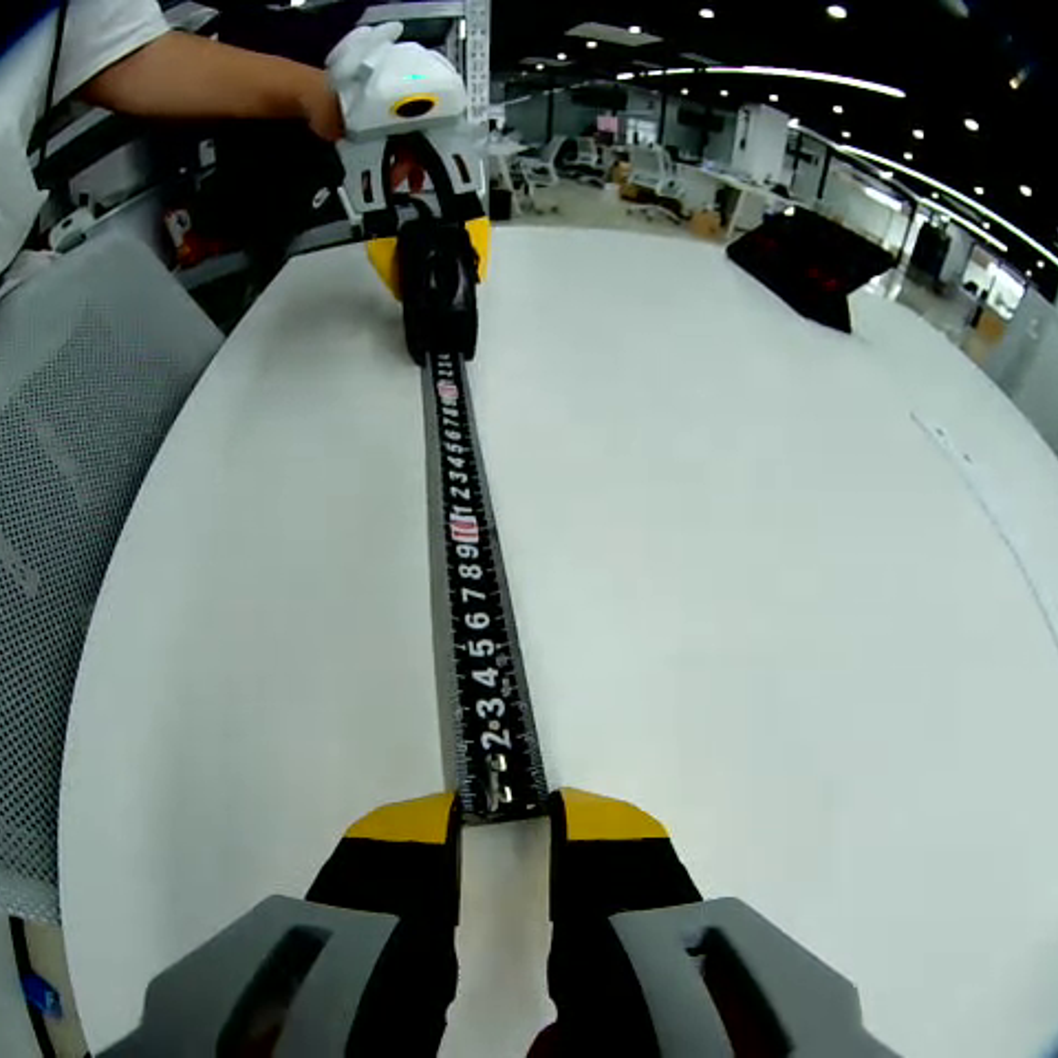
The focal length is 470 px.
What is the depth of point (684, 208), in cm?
319.7
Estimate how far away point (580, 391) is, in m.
0.23
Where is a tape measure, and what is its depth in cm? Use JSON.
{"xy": [497, 761], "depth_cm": 12.1}
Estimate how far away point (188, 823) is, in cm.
10.9
